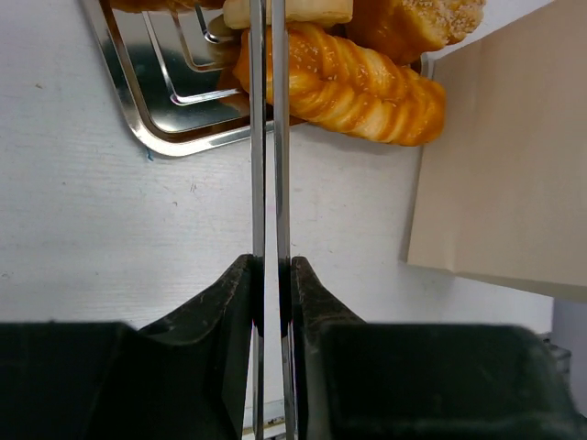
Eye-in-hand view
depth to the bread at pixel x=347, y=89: 323 mm
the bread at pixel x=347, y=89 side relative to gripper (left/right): Right
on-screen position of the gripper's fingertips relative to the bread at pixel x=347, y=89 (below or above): Below
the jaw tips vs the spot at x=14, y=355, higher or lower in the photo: Higher
